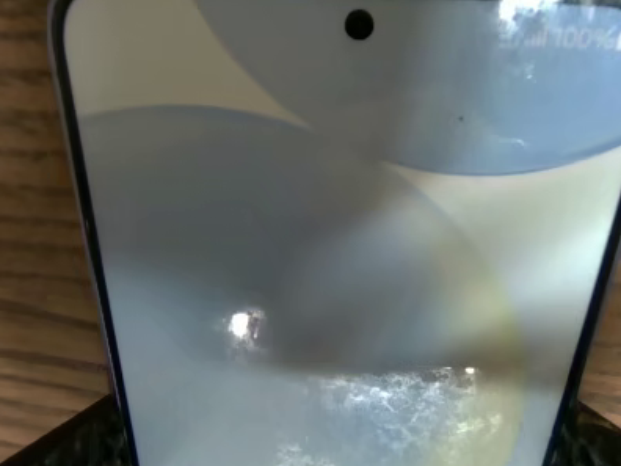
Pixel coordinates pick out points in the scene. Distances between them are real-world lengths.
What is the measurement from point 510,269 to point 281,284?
0.104 ft

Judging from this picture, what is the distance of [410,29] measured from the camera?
0.183 ft

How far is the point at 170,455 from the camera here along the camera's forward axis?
0.09m

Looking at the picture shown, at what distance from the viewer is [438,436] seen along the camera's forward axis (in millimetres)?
83

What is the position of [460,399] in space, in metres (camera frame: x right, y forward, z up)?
(0.024, 0.079, -0.026)

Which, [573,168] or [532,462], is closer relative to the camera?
[573,168]

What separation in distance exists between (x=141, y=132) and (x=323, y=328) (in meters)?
0.04

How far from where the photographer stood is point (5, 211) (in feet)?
0.28

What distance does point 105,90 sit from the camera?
63 mm

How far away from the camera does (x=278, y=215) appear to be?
0.07m

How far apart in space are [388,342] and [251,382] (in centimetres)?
2.3

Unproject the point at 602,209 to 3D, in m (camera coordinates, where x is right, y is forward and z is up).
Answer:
(0.037, 0.062, 0.003)

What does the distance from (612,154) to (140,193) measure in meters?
0.06

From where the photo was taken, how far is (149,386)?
8.5 cm

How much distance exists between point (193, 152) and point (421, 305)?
37 mm

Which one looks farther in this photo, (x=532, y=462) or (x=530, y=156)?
(x=532, y=462)

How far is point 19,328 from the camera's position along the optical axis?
0.306ft

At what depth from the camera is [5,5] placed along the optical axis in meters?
0.07

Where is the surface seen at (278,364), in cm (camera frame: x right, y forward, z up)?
(-0.5, 8.0, -2.1)

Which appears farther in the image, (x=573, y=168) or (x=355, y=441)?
(x=355, y=441)
